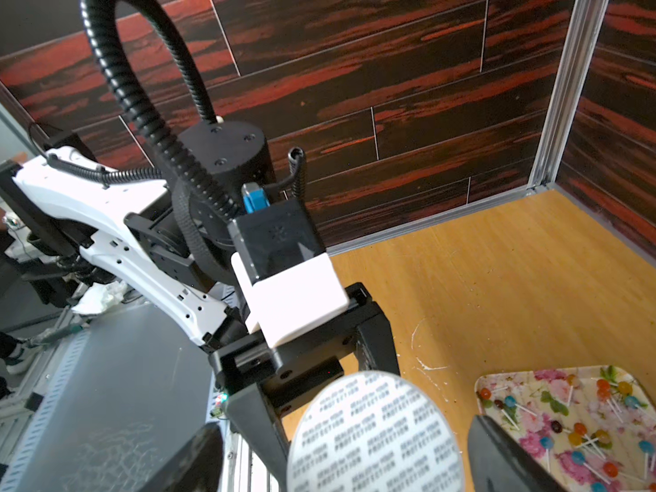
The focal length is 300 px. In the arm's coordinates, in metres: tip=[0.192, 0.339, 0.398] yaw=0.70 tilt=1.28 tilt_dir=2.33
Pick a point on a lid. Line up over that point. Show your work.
Lid: pixel (373, 454)
Going straight down, the gripper lands at: (342, 436)
Gap right in the image ≈ 0.010 m
Gap up in the image ≈ -0.006 m
Image right, in the arm's axes = (cos(yaw), sin(yaw)) = (cos(0.70), sin(0.70)) = (0.765, 0.644)
Image up, in the arm's axes = (-sin(yaw), cos(yaw)) = (-0.644, 0.765)
Move = gap right · image right + gap up · image up = 0.010 · (0.765, 0.644) + (-0.006) · (-0.644, 0.765) = (0.012, 0.002) m
New position = tip + move = (0.192, 0.339) + (0.012, 0.002) = (0.204, 0.341) m
Distance to move = √(0.012² + 0.002²) = 0.012 m
Lined up to begin with (within 0.02 m)? 0.012 < 0.02, so yes
